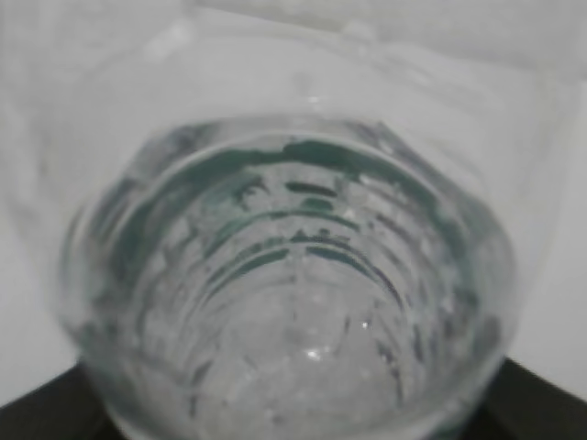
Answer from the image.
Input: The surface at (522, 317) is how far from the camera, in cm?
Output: ~20.0 centimeters
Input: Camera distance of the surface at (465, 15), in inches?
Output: ~14.1 inches
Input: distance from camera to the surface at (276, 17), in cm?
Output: ~36.3 centimeters
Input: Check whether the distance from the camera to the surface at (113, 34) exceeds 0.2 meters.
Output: Yes
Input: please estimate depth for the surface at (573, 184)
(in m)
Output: ~0.267 meters
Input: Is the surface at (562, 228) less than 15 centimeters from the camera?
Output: No
